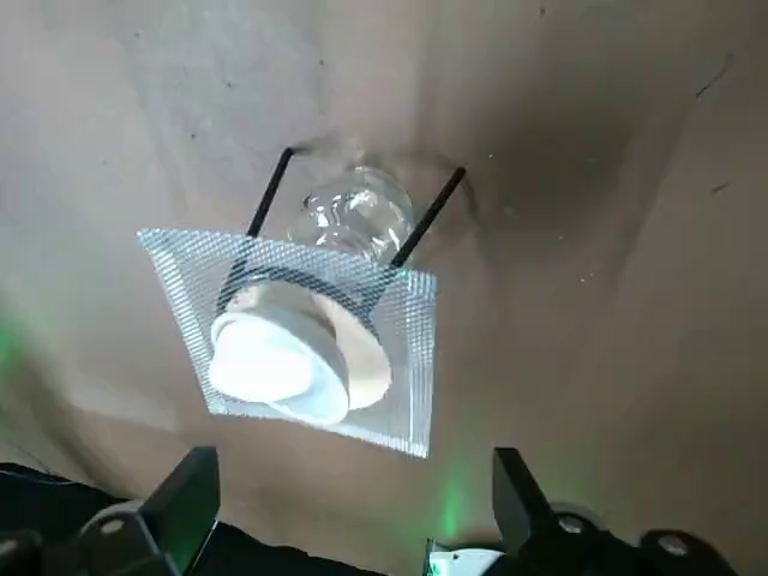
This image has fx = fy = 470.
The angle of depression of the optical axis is 47 deg.
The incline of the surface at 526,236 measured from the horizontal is 0 deg.
